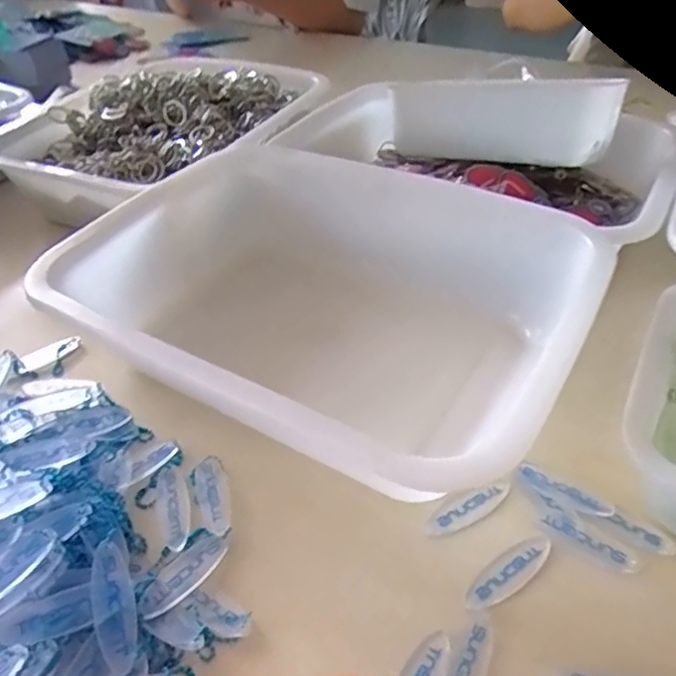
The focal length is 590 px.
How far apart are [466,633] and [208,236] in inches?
13.82

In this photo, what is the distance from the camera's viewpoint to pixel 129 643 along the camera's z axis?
266mm

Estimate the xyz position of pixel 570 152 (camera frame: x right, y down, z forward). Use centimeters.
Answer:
(20.3, -16.2, 51.9)

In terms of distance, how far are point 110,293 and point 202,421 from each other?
0.129 meters

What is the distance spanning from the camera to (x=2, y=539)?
11.26 inches

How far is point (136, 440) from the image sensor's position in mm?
377

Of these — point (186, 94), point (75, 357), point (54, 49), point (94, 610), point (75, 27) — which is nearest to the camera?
point (94, 610)

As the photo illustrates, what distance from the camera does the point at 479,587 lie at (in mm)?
297

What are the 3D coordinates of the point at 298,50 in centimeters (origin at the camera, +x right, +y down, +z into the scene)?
(-8.8, -64.4, 132.9)

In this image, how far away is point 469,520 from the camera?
328 millimetres

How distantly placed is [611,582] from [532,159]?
37.6 cm

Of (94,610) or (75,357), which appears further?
(75,357)

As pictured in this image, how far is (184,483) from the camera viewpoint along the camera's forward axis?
0.349 metres

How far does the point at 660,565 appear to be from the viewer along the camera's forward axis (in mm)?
304

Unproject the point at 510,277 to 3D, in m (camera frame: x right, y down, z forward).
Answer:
(0.128, -0.045, 0.441)

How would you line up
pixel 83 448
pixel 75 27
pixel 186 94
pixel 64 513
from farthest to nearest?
pixel 75 27 → pixel 186 94 → pixel 83 448 → pixel 64 513

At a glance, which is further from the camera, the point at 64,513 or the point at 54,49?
the point at 54,49

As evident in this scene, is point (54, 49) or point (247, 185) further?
point (54, 49)

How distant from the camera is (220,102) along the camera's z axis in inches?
26.82

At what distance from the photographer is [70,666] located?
0.258m

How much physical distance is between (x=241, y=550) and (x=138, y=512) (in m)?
0.067

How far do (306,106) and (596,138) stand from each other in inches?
11.92

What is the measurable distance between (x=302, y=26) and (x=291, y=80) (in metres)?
0.671
